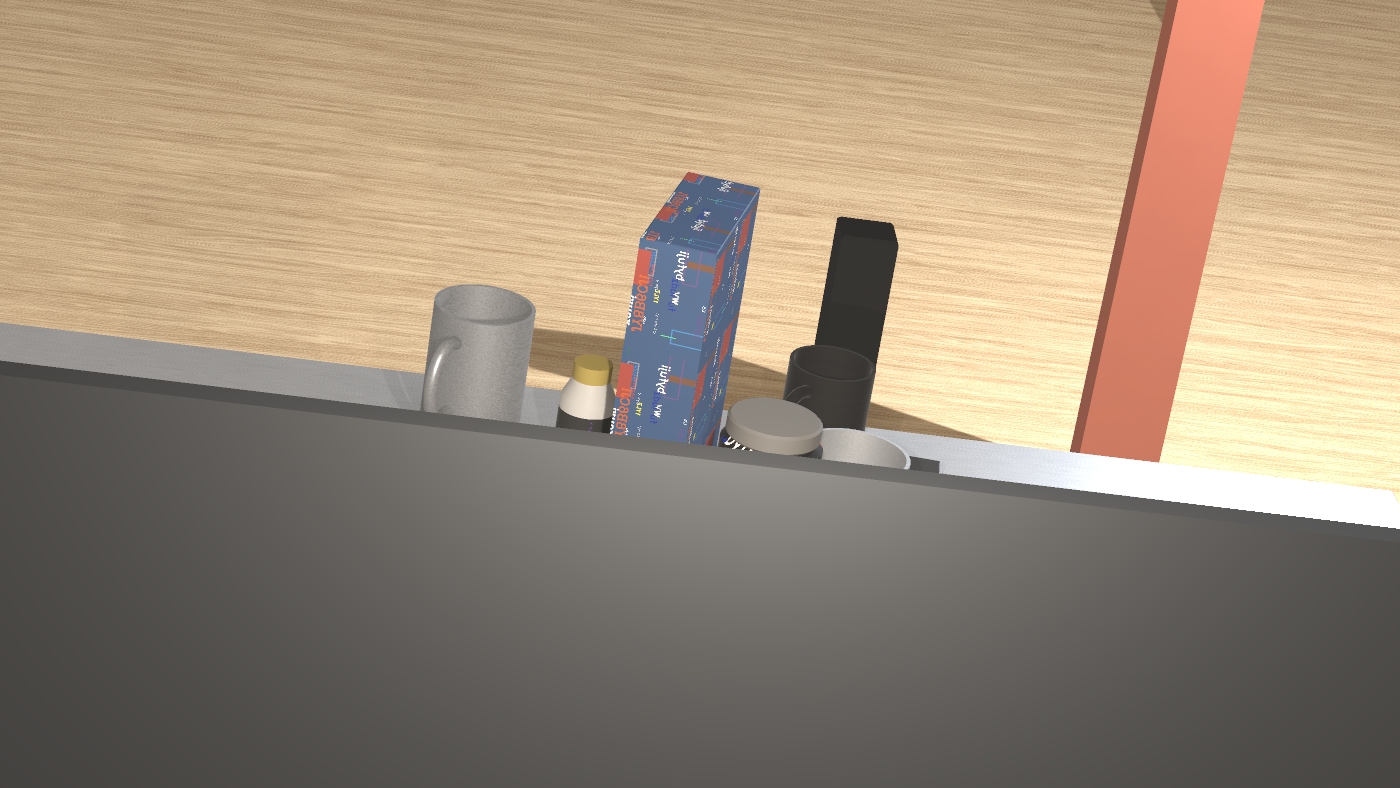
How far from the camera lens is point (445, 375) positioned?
8.723 ft

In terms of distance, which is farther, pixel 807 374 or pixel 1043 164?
pixel 1043 164

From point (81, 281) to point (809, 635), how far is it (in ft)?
8.47

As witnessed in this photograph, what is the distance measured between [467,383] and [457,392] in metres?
0.01

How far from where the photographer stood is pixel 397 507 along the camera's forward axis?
2.03 metres

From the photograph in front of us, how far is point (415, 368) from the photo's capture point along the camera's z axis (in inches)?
173.12

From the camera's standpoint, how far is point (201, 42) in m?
5.41

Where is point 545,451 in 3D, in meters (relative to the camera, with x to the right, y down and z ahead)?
(-0.091, 0.034, 2.018)

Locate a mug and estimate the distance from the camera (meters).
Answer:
[478, 353], 2.643 meters

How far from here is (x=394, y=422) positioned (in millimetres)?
2007

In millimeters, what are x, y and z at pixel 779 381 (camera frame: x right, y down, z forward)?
(105, -17, 4536)

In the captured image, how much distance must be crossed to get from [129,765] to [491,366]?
0.64 m

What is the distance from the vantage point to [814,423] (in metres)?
2.45

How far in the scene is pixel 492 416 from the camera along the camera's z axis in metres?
2.67

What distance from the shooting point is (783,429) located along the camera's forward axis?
2.43m

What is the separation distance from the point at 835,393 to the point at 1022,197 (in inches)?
104.89

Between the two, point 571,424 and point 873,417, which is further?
point 873,417

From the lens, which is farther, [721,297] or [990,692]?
[721,297]
